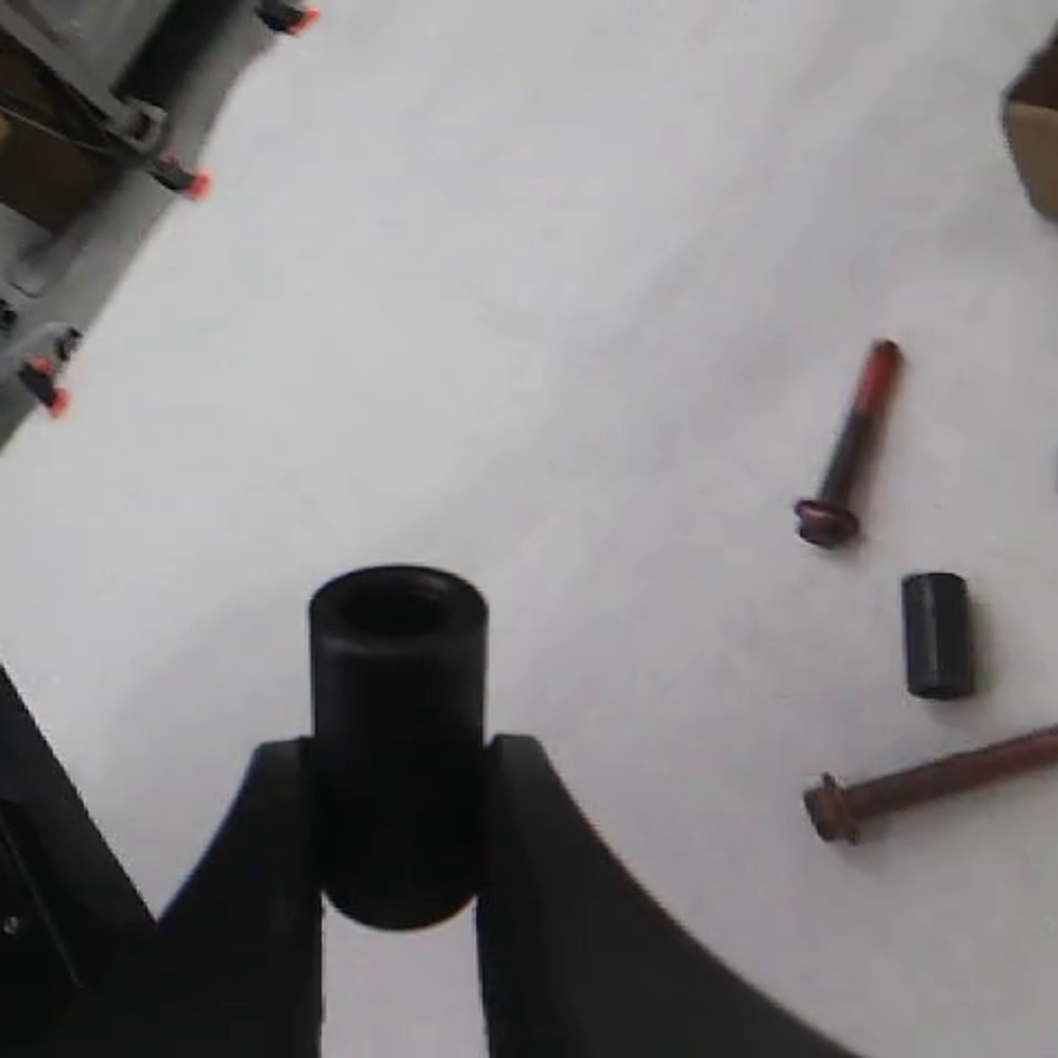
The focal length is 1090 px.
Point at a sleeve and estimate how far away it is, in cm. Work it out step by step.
Location: (397, 664)
Endpoints: (398, 565), (398, 931)
Size in the image = 931 − 565 = 366 px
Real size ≈ 3.6 cm
Depth = focal length × real size / size in the image = 1090 × 3.6 / 366 = 10.7 cm
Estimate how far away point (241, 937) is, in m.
0.080
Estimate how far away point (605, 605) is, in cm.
37.7
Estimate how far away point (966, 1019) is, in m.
0.271
